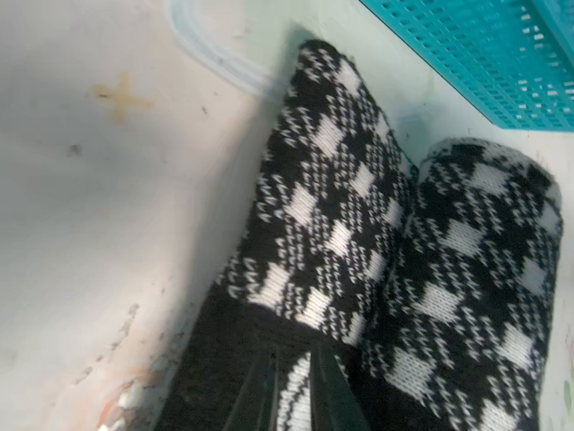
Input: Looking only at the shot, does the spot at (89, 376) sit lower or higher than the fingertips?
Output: The spot at (89, 376) is lower in the shot.
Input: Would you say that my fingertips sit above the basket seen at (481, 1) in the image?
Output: No.
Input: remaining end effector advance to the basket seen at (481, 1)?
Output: Approx. 151 mm.
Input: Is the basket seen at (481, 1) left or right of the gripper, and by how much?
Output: Close to 115 mm right.
